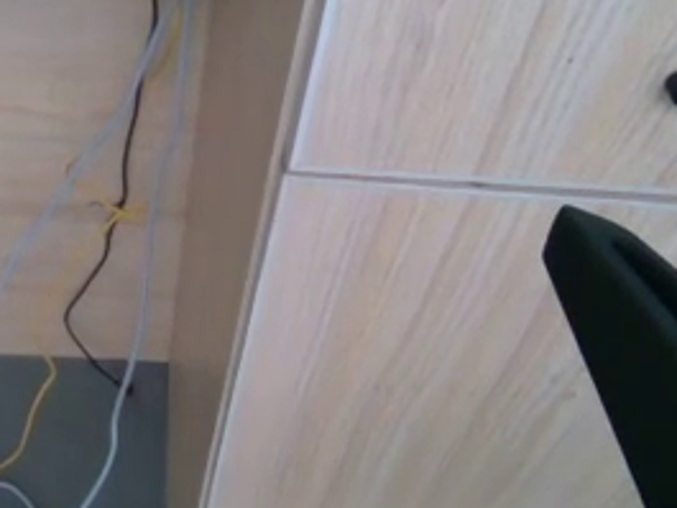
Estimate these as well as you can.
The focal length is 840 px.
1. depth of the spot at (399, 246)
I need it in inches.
approx. 18.2 inches
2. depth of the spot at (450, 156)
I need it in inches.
approx. 16.6 inches
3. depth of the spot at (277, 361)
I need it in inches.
approx. 20.8 inches
